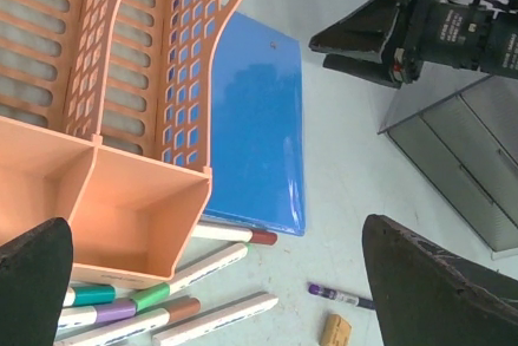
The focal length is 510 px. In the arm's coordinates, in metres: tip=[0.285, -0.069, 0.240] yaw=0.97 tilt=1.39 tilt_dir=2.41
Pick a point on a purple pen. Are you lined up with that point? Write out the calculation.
Purple pen: at (315, 291)
Where the gripper would land, going straight down: (17, 330)
Gap right in the picture ≈ 0.265 m
Gap up in the picture ≈ 0.057 m
Picture right, in the arm's axes = (cos(yaw), sin(yaw)) = (cos(0.97), sin(0.97)) = (0.565, 0.825)
Picture up, in the arm's axes = (-sin(yaw), cos(yaw)) = (-0.825, 0.565)
Move = gap right × picture right + gap up × picture up = 0.265 × (0.565, 0.825) + 0.057 × (-0.825, 0.565) = (0.103, 0.251) m
Target = tip + move = (0.285, -0.069) + (0.103, 0.251) = (0.388, 0.182) m
Length of the move = √(0.103² + 0.251²) = 0.271 m
Lined up (within 0.02 m)? 0.271 ≥ 0.02, so no
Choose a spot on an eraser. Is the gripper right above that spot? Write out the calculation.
Eraser: at (336, 330)
Where the gripper would land, going straight down: (17, 330)
Gap right in the picture ≈ 0.282 m
Gap up in the picture ≈ 0.021 m
Picture right, in the arm's axes = (cos(yaw), sin(yaw)) = (cos(0.97), sin(0.97)) = (0.565, 0.825)
Picture up, in the arm's axes = (-sin(yaw), cos(yaw)) = (-0.825, 0.565)
Move = gap right × picture right + gap up × picture up = 0.282 × (0.565, 0.825) + 0.021 × (-0.825, 0.565) = (0.142, 0.245) m
Target = tip + move = (0.285, -0.069) + (0.142, 0.245) = (0.427, 0.176) m
Length of the move = √(0.142² + 0.245²) = 0.283 m
Lined up (within 0.02 m)? 0.283 ≥ 0.02, so no
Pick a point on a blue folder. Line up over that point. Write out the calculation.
Blue folder: at (256, 113)
Where the gripper would land, going straight down: (17, 330)
Gap right in the picture ≈ 0.200 m
Gap up in the picture ≈ 0.228 m
Picture right, in the arm's axes = (cos(yaw), sin(yaw)) = (cos(0.97), sin(0.97)) = (0.565, 0.825)
Picture up, in the arm's axes = (-sin(yaw), cos(yaw)) = (-0.825, 0.565)
Move = gap right × picture right + gap up × picture up = 0.200 × (0.565, 0.825) + 0.228 × (-0.825, 0.565) = (-0.075, 0.294) m
Target = tip + move = (0.285, -0.069) + (-0.075, 0.294) = (0.210, 0.225) m
Length of the move = √((-0.075)² + 0.294²) = 0.303 m
Lined up to begin with (within 0.02 m)? 0.303 ≥ 0.02, so no
